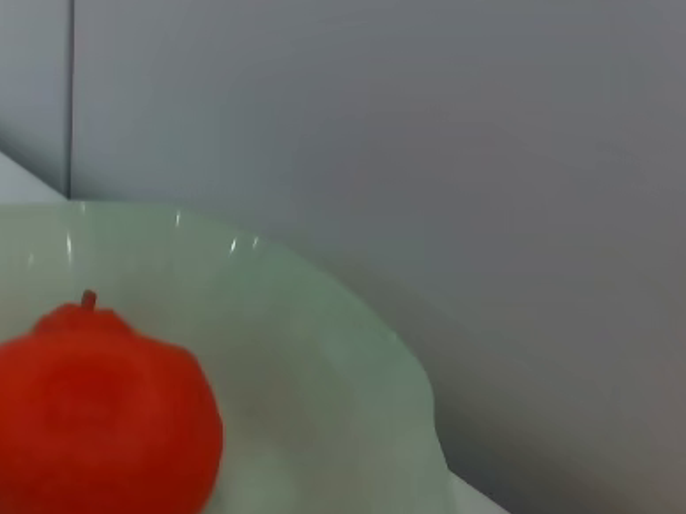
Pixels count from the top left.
Query: From this vantage point, how far off is the surface at [647, 25]? Use mm.
Result: 308
Query: Depth reading at the surface at [204, 43]? Use mm.
Result: 409
Query: Measure how far the surface at [522, 50] and the surface at [313, 292] are from each other. Use mm.
Result: 115
Query: Need depth of the surface at [327, 486] from the camera. Use mm.
Result: 360
Query: Is the surface at [522, 50] less than 600 mm away from where the picture was taken? Yes or no?
Result: Yes
Query: What's the distance to the surface at [313, 292] from the camera position? Use mm.
Result: 392
